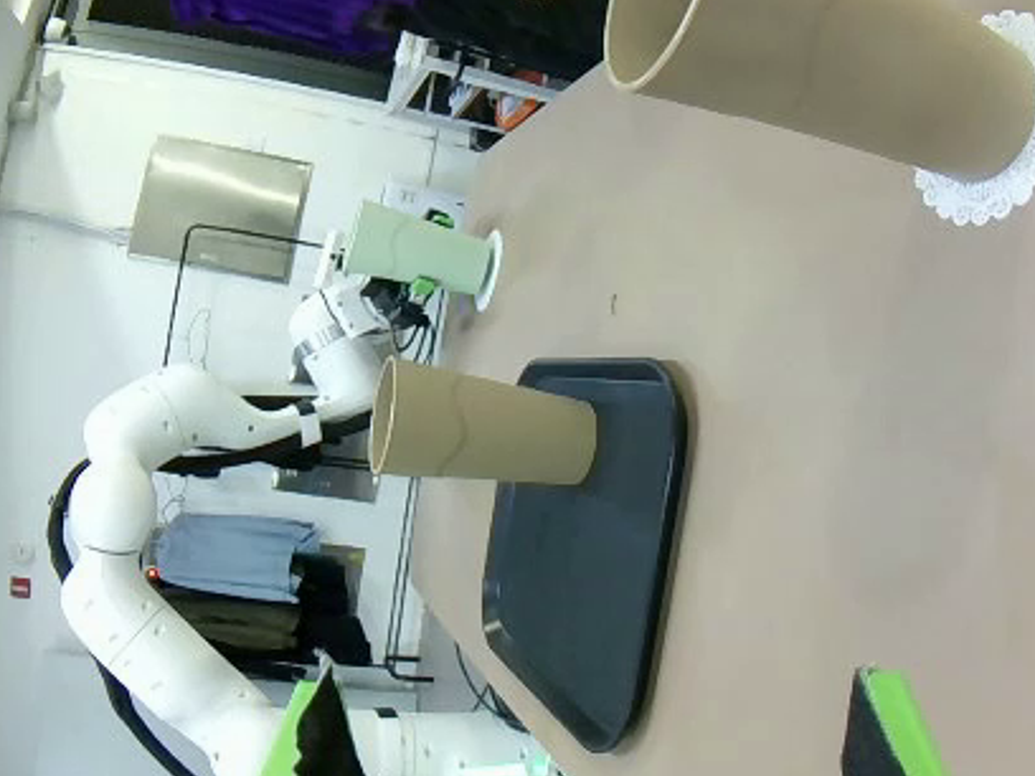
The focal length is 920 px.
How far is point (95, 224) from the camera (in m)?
3.908
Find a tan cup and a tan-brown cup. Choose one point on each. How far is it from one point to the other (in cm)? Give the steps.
Tan cup: pixel (747, 11), depth ≈ 26.4 cm
Tan-brown cup: pixel (460, 427), depth ≈ 63.7 cm
Offset across the image ≈ 18.7 cm
Depth offset = 63.7 − 26.4 = 37.3 cm
Distance = √(offset across the image² + depth offset²) = √(18.7² + 37.3²) = 41.7 cm
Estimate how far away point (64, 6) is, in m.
3.818
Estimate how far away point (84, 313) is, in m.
3.903
